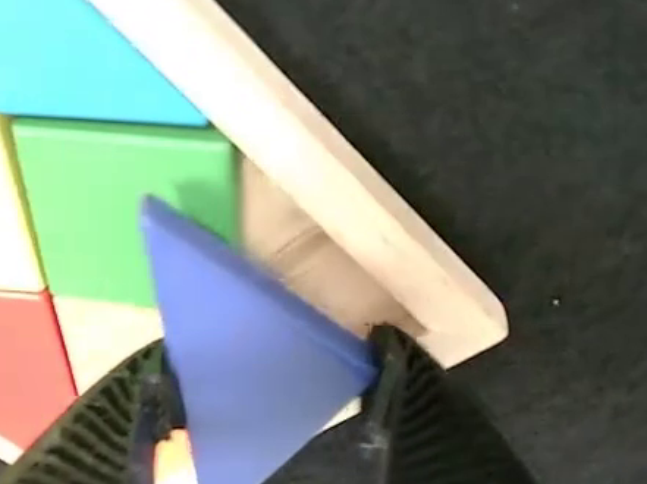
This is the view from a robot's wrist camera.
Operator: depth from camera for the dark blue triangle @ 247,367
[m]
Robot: Roughly 0.117 m from the viewpoint.
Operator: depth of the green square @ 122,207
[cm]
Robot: 11.6 cm from the camera.
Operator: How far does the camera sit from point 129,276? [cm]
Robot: Around 12.4 cm.
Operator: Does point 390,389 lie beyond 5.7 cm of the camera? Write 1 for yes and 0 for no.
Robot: 1
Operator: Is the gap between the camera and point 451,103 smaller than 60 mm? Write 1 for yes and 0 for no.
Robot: 0
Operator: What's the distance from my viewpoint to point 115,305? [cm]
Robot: 13.1 cm or so.
